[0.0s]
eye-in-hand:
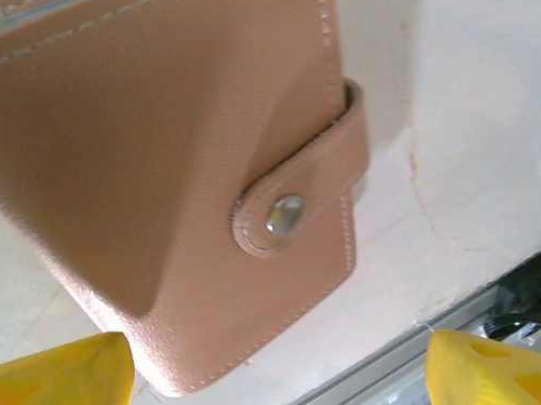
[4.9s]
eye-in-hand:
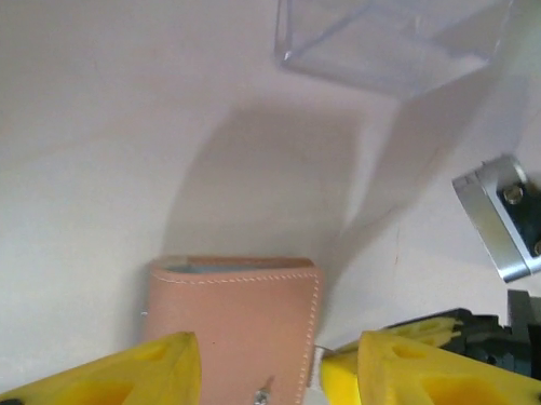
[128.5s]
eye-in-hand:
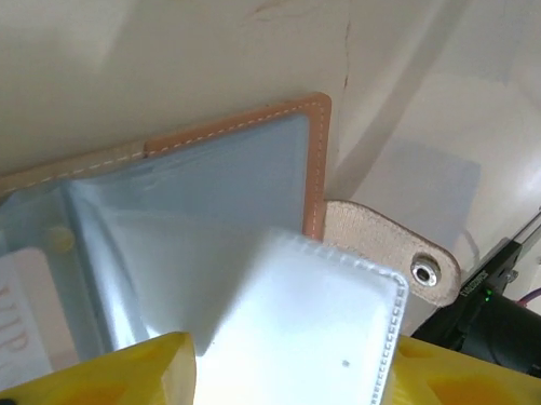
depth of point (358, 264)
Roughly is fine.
Around 3 inches.
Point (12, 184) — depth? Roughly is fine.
3 inches, roughly.
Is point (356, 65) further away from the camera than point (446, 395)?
yes
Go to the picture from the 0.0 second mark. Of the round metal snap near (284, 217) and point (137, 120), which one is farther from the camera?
It's the round metal snap near (284, 217).
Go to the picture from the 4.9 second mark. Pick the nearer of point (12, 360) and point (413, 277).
It looks like point (12, 360) is nearer.
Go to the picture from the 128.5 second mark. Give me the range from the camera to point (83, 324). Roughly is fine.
Estimated at 4 inches.
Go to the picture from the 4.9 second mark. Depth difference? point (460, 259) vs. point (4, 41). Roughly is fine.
Something like 8 inches.
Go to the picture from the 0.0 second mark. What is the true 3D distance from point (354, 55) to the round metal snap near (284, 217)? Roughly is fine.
Estimated: 2 inches.
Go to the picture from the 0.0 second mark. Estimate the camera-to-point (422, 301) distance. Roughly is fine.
Approximately 9 inches.
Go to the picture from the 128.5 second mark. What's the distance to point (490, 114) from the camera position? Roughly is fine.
Its depth is about 9 inches.
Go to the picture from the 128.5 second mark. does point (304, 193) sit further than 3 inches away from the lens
yes
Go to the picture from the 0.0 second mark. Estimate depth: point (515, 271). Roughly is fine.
Around 11 inches.
